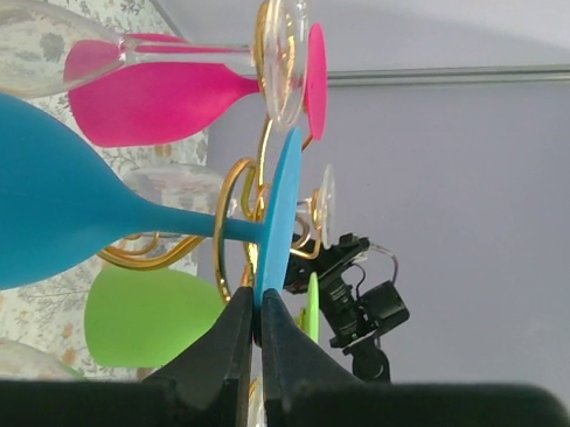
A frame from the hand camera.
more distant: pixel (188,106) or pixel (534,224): pixel (534,224)
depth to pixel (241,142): 45 in
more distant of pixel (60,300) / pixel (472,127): pixel (472,127)
